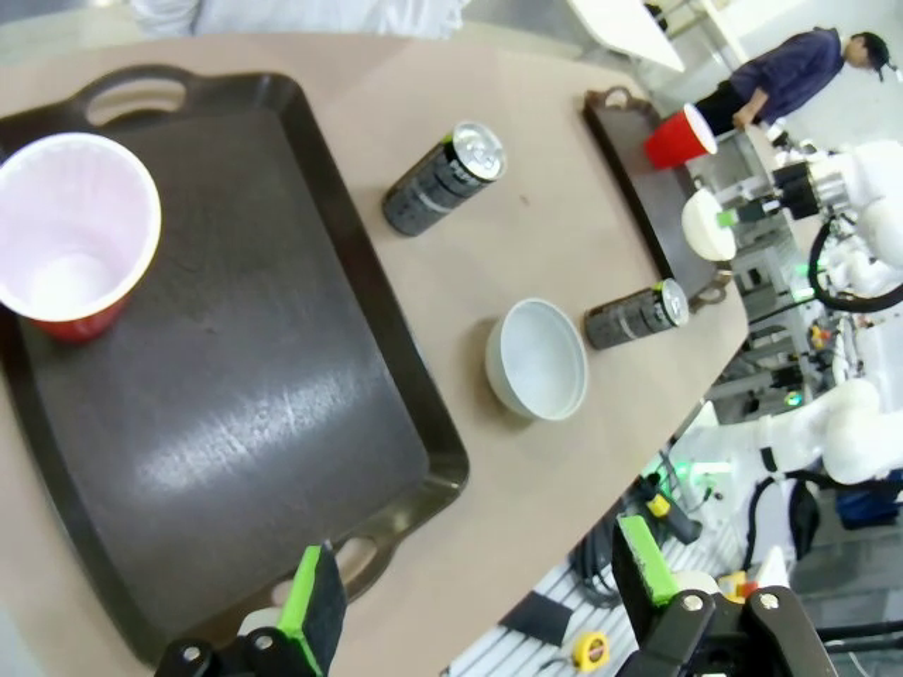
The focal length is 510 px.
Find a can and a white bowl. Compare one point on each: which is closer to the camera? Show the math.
Can: pixel (466, 161), depth ≈ 35.7 cm
White bowl: pixel (538, 367), depth ≈ 50.3 cm
Comparison: 35.7 < 50.3
Closer to the camera: can
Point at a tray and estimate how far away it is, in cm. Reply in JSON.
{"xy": [256, 416], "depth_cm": 32.7}
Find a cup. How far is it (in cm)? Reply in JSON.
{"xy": [79, 200], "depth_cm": 22.9}
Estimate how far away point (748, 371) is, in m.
2.705
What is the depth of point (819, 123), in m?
2.652
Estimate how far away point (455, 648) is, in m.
0.373
